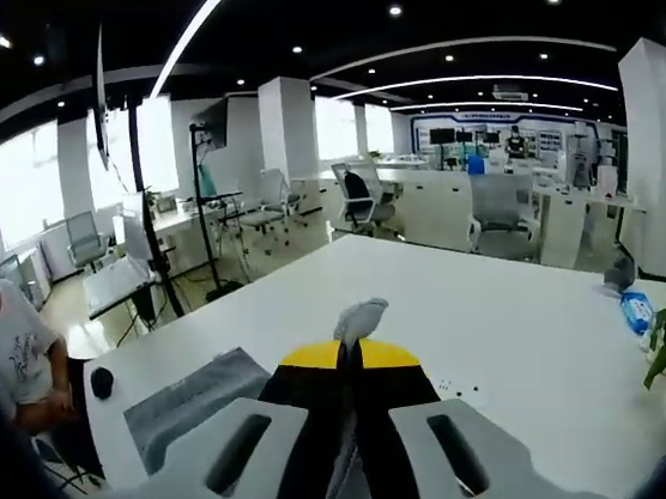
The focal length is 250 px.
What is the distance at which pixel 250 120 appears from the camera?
4.37 metres

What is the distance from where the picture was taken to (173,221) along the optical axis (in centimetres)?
188.9

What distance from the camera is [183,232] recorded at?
2683 mm

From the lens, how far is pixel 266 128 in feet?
13.59

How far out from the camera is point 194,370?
1.472ft

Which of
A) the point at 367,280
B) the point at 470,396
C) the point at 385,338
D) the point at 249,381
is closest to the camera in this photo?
the point at 470,396

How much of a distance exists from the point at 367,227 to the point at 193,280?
2.00m

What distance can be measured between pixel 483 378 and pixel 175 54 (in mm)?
3894

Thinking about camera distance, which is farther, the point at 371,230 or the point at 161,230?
the point at 371,230

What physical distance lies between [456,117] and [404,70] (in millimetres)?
1954

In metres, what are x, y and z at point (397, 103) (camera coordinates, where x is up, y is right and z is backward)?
(3.489, 1.526, -5.186)

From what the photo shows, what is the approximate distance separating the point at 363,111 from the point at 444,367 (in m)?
5.91

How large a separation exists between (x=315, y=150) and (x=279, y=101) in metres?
1.22

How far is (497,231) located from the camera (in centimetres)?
190.8

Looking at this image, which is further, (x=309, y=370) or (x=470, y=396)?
(x=470, y=396)

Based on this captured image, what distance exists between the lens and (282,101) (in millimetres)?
3782

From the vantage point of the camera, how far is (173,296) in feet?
2.64

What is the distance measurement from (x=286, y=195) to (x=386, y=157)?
312.2 centimetres

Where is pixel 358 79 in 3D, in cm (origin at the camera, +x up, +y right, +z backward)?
(375.3, 54.3, -465.5)

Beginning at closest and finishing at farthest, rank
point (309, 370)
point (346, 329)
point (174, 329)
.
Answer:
point (309, 370), point (346, 329), point (174, 329)

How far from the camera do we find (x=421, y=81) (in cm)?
419.7

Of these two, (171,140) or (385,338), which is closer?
(385,338)

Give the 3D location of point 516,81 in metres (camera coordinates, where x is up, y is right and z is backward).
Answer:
(3.663, 4.121, -3.556)
